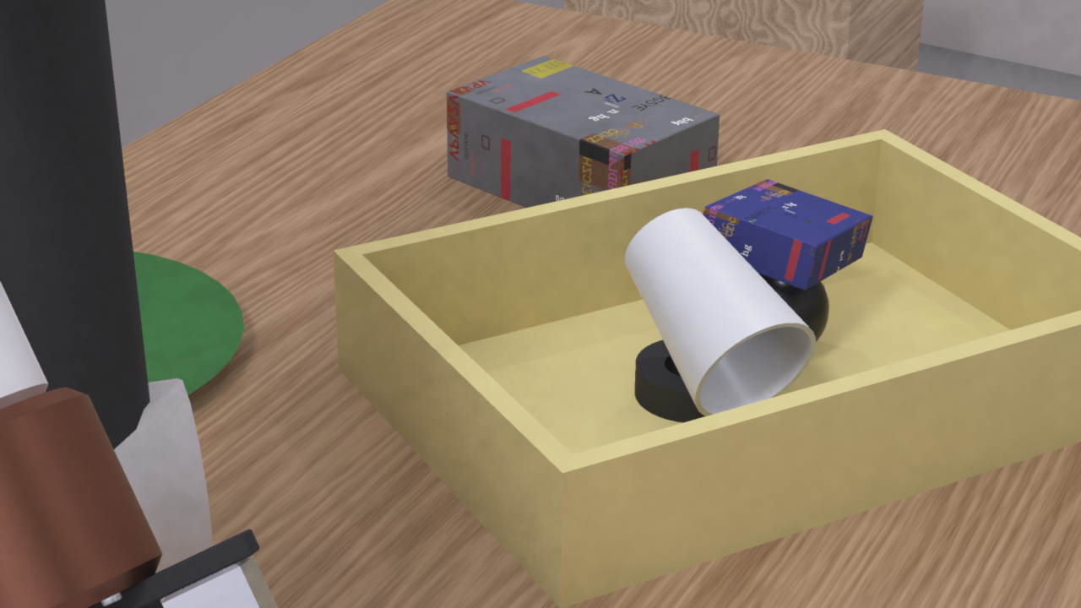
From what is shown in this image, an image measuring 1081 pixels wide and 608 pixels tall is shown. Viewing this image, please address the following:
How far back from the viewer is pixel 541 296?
117.0cm

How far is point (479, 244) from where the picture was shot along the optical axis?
3.715 feet

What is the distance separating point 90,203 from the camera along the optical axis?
0.77m

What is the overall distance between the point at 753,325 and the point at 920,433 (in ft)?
0.33

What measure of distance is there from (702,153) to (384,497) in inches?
15.91

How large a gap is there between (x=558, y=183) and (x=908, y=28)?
1.72m

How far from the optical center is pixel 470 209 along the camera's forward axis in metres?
1.33

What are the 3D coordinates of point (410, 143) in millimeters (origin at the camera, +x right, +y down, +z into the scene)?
(-93, -115, 1428)

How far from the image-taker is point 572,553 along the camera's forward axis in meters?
0.92

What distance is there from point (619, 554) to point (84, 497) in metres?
0.48

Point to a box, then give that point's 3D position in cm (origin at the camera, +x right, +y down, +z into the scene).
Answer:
[790,232], at (13.7, -3.9, 109.1)

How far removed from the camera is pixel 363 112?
1481 mm

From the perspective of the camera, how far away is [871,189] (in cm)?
126.3

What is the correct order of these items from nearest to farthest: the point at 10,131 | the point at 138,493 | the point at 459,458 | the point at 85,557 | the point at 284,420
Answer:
the point at 85,557, the point at 10,131, the point at 138,493, the point at 459,458, the point at 284,420

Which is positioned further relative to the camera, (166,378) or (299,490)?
(166,378)

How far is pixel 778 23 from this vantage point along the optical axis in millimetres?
2695

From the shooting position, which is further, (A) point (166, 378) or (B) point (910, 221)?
(B) point (910, 221)

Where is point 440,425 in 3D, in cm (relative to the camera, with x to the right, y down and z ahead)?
(-5.1, 6.2, 101.7)
